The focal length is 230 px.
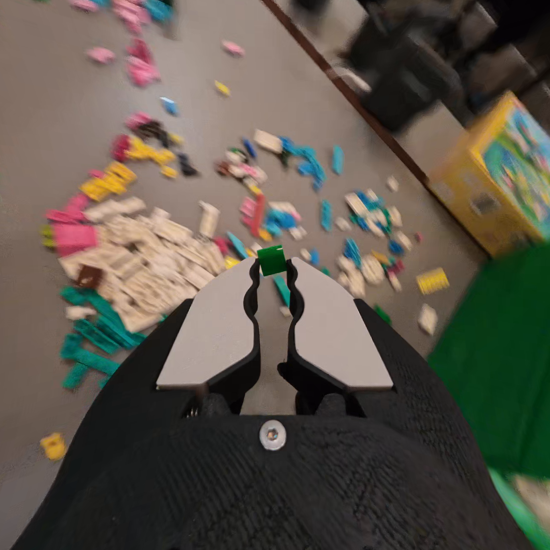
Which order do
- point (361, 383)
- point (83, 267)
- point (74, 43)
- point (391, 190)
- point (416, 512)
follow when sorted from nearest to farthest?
point (416, 512) → point (361, 383) → point (83, 267) → point (74, 43) → point (391, 190)

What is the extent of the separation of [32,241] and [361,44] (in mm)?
436

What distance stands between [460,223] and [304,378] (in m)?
0.379

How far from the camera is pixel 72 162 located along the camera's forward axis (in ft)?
0.628

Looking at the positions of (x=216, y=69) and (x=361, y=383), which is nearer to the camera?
(x=361, y=383)

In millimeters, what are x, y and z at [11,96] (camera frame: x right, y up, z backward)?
(-214, 145, -187)

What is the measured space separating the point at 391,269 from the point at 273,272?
184 mm

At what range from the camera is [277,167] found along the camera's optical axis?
0.255 m

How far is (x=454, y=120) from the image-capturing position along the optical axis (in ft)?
1.267

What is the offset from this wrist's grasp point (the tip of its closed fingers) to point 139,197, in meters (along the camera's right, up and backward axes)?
(-0.118, 0.059, -0.058)

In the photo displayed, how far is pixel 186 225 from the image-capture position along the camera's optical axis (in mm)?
210

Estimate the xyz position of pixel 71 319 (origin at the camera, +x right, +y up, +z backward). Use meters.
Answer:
(-0.147, -0.032, -0.167)

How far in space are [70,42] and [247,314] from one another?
0.315 m

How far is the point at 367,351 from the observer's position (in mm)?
73

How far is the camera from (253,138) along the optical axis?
0.253 metres

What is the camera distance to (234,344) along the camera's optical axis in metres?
0.075

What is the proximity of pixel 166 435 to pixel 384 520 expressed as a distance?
0.044m

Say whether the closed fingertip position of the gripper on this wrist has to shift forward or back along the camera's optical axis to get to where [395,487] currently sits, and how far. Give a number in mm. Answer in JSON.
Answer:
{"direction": "back", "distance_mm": 102}

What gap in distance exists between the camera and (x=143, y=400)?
60mm

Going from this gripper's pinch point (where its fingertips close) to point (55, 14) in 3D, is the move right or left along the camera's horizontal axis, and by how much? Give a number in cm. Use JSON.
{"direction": "left", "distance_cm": 20.2}

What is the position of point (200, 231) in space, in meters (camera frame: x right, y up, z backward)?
(-0.068, 0.040, -0.212)

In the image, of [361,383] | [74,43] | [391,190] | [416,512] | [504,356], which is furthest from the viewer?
[391,190]

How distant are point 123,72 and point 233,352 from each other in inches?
11.69

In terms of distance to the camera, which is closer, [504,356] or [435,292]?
[504,356]

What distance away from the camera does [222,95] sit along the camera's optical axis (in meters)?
0.252

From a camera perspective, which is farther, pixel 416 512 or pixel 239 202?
pixel 239 202

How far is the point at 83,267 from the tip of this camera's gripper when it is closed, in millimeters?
142
